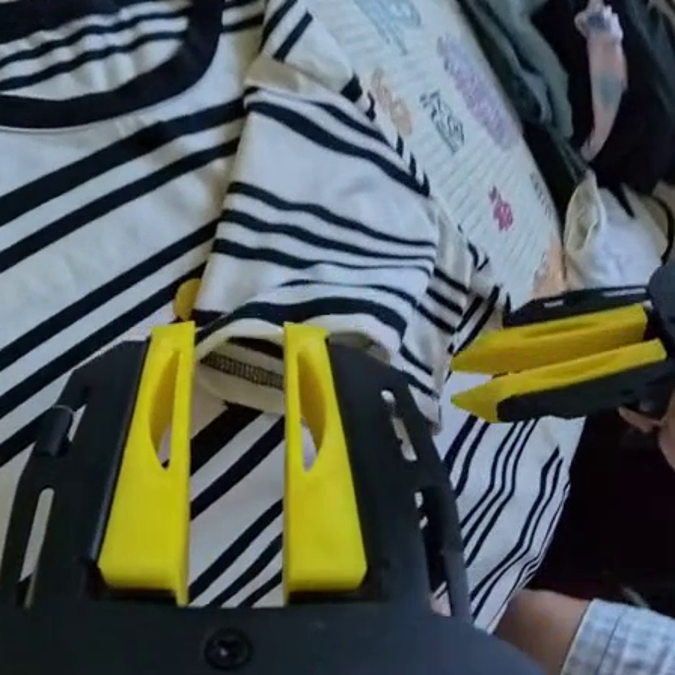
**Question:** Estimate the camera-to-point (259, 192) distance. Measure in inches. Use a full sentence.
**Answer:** Seen from the camera, point (259, 192) lies at a depth of 7.1 in.

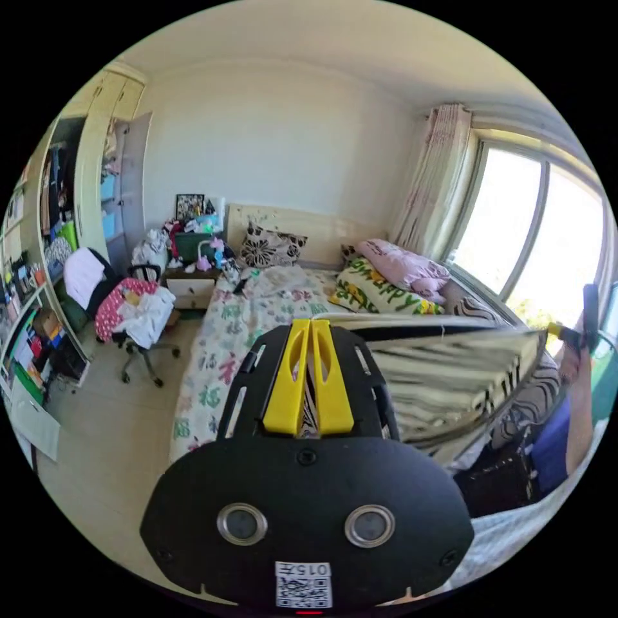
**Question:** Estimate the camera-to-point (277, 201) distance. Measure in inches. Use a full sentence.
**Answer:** Seen from the camera, point (277, 201) lies at a depth of 62.1 in.

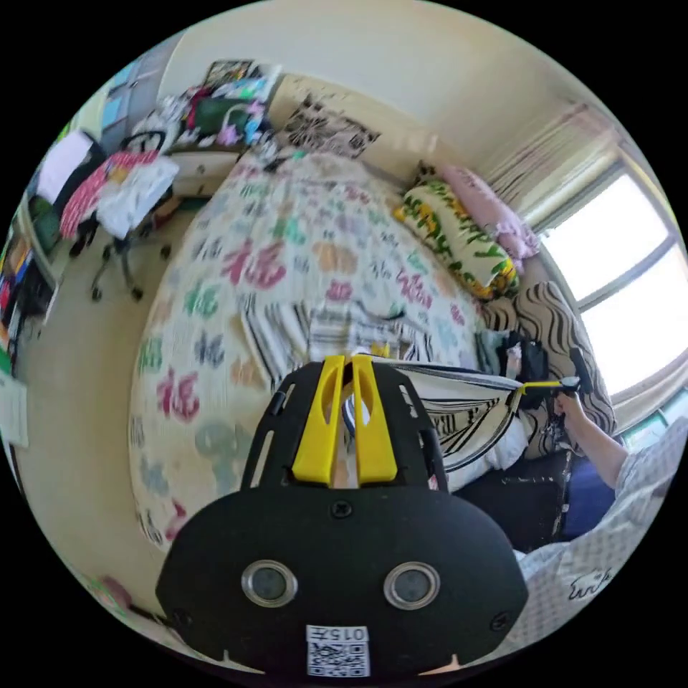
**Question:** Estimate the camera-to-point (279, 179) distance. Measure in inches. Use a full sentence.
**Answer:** Seen from the camera, point (279, 179) lies at a depth of 28.0 in.

